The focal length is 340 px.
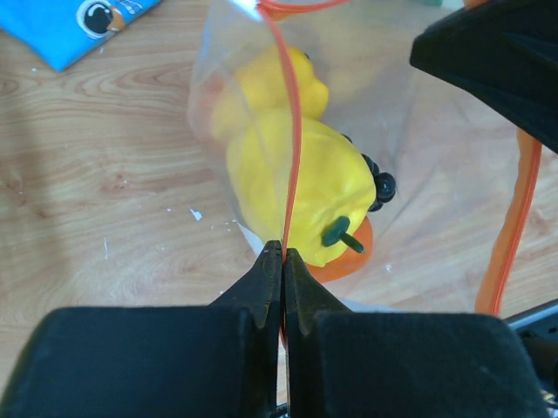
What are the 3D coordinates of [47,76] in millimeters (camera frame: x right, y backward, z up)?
(-230, -326, 132)

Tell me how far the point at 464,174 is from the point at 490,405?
48.1 cm

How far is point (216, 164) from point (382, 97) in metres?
0.22

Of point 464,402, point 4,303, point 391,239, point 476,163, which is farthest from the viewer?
point 476,163

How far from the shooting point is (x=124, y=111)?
1.127 ft

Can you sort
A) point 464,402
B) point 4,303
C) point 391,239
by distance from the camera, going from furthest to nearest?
point 391,239
point 4,303
point 464,402

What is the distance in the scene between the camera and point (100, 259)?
33.3 cm

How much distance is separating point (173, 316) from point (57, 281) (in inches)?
14.14

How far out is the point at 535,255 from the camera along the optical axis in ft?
1.57

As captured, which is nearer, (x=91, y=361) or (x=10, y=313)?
(x=91, y=361)

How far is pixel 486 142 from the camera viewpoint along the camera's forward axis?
463mm

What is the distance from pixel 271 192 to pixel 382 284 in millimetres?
288

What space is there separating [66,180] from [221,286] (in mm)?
185

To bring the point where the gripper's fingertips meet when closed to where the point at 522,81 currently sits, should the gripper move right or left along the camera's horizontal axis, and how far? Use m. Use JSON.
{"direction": "right", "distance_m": 0.084}

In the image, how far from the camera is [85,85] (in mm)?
335

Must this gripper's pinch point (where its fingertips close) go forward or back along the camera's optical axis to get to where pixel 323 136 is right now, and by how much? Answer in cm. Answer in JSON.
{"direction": "forward", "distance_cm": 2.1}

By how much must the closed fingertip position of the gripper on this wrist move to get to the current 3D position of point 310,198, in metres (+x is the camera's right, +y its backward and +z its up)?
(0.013, -0.014, 0.025)

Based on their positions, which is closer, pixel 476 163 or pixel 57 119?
pixel 57 119

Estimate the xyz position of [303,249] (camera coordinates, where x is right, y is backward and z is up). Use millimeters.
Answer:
(10, -174, -19)

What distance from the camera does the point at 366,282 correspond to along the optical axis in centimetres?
40.8

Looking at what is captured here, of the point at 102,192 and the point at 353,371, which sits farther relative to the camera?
the point at 102,192

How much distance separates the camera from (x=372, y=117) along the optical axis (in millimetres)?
418

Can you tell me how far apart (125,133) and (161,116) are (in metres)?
0.04

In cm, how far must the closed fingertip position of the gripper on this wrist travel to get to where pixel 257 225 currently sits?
3.7

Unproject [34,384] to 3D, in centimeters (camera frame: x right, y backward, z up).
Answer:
(-2.2, -3.0, -1.5)

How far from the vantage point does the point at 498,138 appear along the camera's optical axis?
0.47 metres

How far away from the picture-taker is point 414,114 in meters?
0.43
